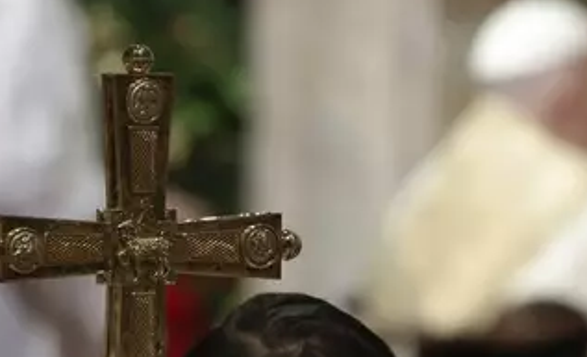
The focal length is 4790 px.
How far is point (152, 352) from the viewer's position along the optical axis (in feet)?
14.5

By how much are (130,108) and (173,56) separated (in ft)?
20.9

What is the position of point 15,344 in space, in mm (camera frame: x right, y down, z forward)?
(-516, 310, 8924)

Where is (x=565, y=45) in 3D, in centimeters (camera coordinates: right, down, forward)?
(56, -27, 981)

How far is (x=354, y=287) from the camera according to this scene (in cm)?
1166

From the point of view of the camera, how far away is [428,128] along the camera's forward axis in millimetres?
12112

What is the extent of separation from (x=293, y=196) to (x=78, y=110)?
3.21 metres

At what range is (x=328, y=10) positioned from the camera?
39.8 feet

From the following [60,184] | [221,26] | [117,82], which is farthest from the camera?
[221,26]

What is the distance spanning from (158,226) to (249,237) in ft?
0.45

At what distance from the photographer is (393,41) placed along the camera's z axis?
12.1 metres

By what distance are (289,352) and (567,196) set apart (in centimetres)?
558

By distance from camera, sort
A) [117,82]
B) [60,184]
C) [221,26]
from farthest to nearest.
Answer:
1. [221,26]
2. [60,184]
3. [117,82]

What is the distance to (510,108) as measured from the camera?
9796 mm

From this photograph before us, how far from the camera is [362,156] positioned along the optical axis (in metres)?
12.1

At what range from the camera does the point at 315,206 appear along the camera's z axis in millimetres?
12074

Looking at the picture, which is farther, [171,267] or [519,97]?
[519,97]

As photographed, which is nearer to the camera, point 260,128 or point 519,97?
point 519,97

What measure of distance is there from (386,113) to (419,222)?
2.45 meters

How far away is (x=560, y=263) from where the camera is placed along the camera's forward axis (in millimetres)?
9236

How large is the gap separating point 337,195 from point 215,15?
3.46 feet

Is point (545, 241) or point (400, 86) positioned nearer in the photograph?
point (545, 241)

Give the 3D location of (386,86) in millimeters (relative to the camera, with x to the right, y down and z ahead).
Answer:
(234, -234, 12105)
